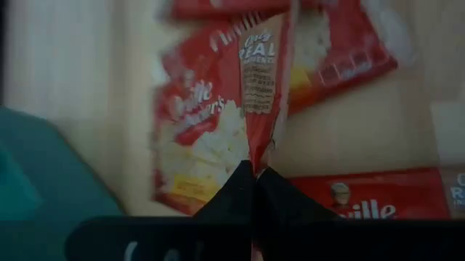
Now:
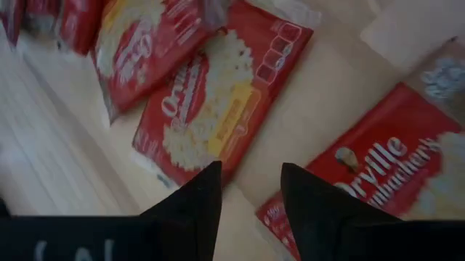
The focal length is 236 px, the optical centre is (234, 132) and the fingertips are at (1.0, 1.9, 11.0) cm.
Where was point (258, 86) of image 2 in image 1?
[313, 80]
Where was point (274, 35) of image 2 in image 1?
[360, 46]
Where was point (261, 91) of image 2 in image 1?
[312, 87]
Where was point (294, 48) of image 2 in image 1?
[370, 71]
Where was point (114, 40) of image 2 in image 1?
out of view
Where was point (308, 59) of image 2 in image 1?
[374, 86]
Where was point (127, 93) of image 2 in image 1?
[194, 3]
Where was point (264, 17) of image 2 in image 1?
[363, 22]
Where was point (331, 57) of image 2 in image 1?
[394, 99]
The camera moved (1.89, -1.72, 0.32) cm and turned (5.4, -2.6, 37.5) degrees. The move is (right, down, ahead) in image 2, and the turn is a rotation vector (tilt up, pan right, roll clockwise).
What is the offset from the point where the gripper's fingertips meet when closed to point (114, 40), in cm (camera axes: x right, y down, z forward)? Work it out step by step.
Match in image 1: out of view, so can't triangulate
Depth ≈ 21.6 cm
Right of the camera ≈ -11.1 cm
Down from the camera ≈ -8.6 cm
Offset = (right, down, depth) - fingertips = (-11.1, -8.6, 21.6) - (1.0, 1.9, 11.0) = (-12.1, -10.5, 10.6) cm
Is that point where the fingertips would close? no
